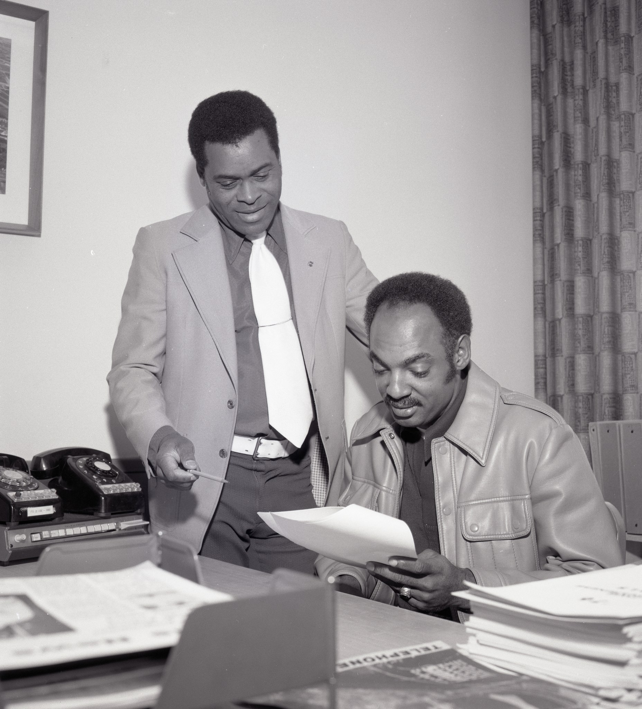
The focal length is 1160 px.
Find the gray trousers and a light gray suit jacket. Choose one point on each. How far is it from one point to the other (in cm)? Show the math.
Gray trousers: pixel (253, 499), depth ≈ 223.0 cm
Light gray suit jacket: pixel (203, 347), depth ≈ 226.7 cm
Gap in the image plane ≈ 31.0 cm
Depth gap = 226.7 − 223.0 = 3.7 cm
Distance = √(gap in the image plane² + depth gap²) = √(31.0² + 3.7²) = 31.2 cm
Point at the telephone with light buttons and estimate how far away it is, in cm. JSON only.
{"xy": [88, 481], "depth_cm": 220.3}
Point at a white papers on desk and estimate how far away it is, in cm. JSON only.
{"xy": [345, 533], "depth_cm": 168.3}
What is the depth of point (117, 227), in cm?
263.0
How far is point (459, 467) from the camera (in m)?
2.06
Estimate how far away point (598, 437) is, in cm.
290.1
